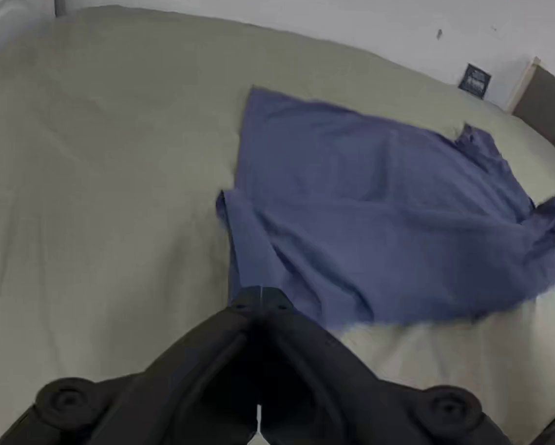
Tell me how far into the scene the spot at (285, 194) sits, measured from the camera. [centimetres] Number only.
28.0
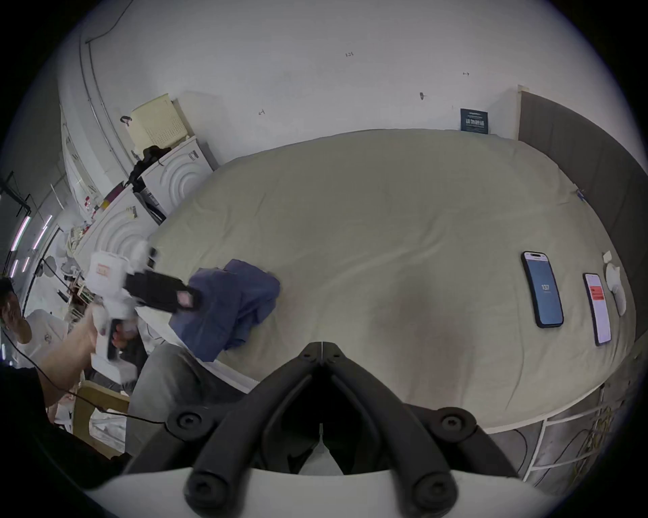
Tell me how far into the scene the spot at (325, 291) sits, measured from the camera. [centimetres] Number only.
31.0
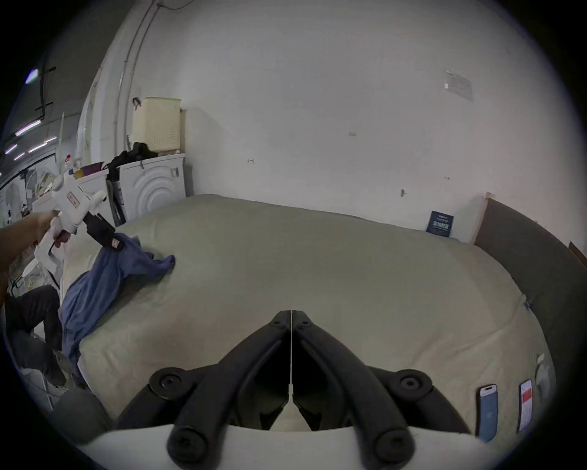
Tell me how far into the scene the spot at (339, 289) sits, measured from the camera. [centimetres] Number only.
41.4
